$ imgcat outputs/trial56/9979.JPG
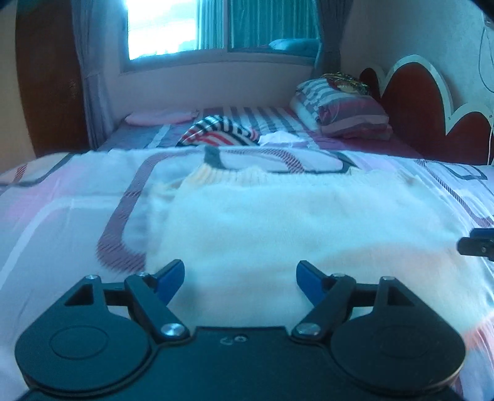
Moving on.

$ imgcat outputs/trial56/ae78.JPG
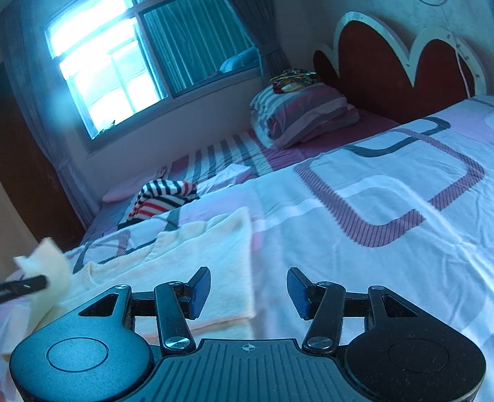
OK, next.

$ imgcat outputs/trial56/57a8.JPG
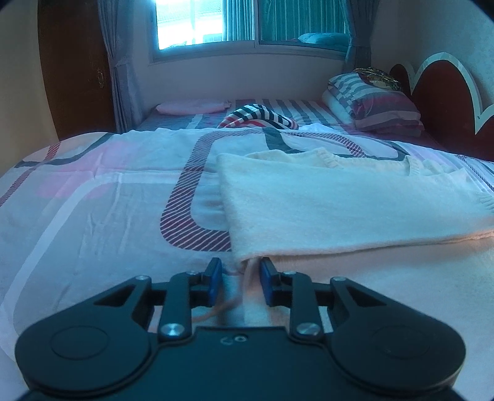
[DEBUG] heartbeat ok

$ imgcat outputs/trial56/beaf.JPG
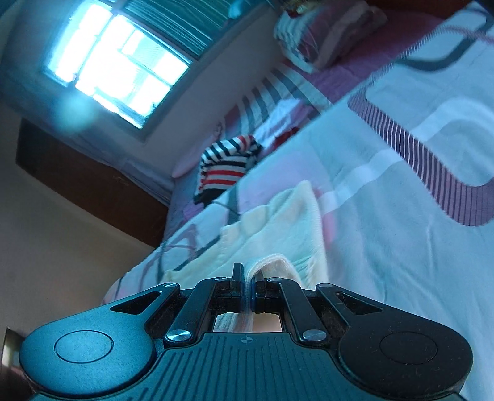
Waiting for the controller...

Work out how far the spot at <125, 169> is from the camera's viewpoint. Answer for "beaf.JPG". 181.2 centimetres
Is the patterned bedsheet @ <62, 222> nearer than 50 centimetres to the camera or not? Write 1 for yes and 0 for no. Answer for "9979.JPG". 1
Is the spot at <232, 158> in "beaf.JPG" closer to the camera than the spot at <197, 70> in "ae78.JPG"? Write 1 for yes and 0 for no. 1
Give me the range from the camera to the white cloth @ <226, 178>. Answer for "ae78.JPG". 103.6 centimetres
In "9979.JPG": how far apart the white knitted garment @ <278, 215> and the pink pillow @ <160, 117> 145.0 centimetres
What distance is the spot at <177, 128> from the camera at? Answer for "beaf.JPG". 174.8 centimetres
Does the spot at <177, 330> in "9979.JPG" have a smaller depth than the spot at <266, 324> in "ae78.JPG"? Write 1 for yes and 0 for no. 1
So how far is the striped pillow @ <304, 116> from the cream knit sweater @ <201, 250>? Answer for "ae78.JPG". 103.8 centimetres
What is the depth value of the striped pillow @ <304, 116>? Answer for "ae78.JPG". 113.6 centimetres
